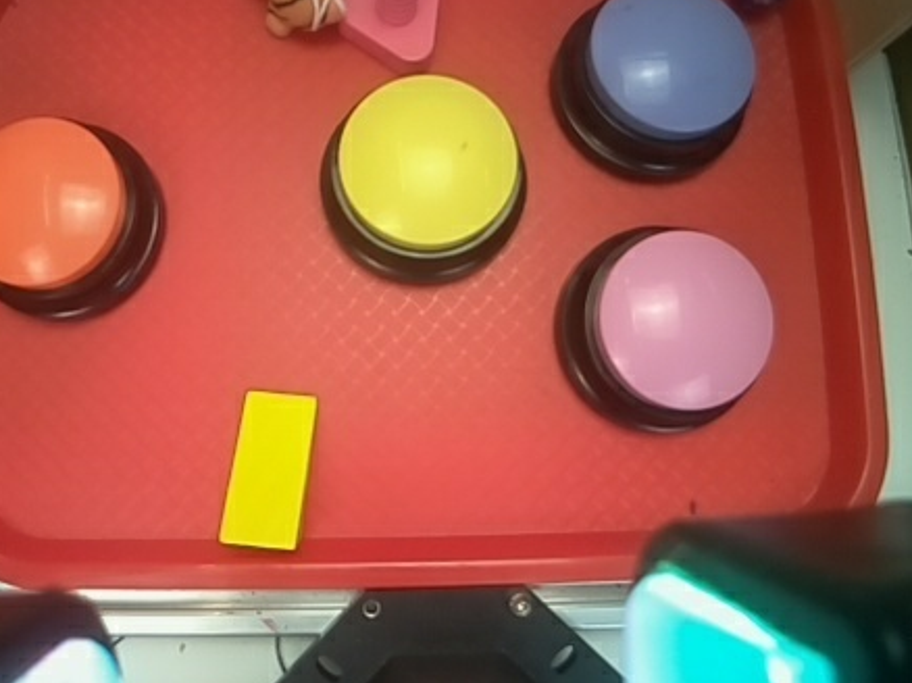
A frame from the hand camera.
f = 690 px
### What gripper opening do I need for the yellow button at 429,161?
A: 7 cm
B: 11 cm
A

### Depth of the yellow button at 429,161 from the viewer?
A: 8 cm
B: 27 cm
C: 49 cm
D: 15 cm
B

